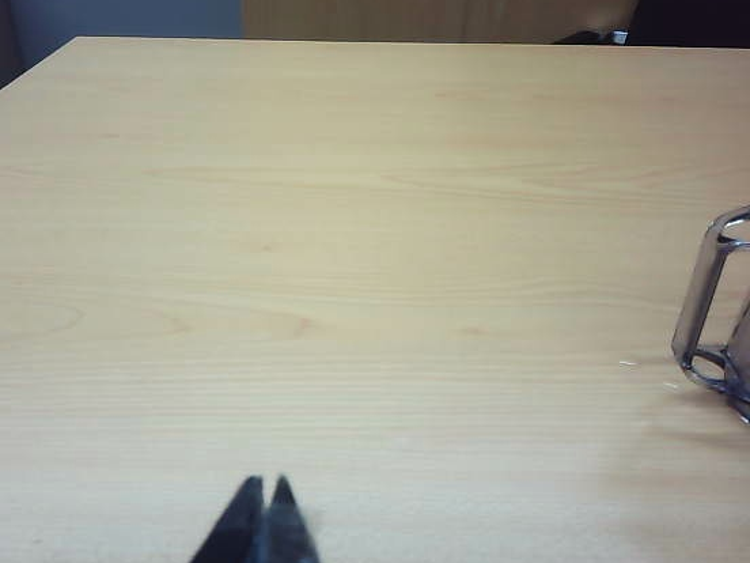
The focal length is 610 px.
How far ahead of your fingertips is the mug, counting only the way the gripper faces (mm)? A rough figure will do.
~173mm
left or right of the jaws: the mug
right
